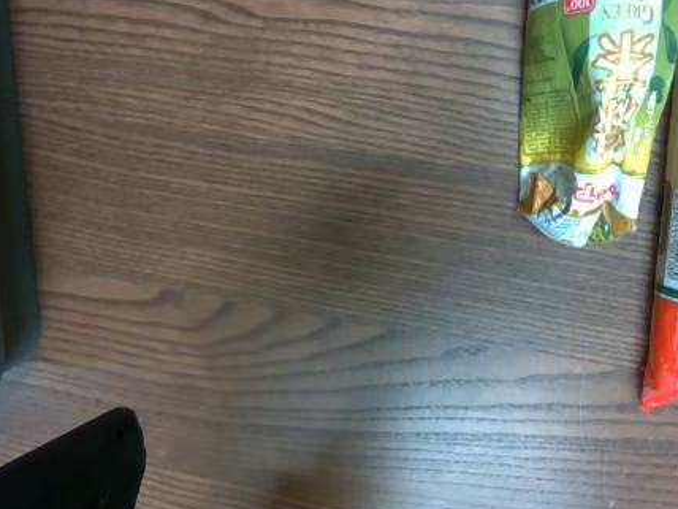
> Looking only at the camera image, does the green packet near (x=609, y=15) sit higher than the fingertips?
yes
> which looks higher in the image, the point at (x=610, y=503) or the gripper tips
the gripper tips
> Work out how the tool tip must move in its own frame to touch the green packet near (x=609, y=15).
7.5 cm right, 7.0 cm up and 13.5 cm forward
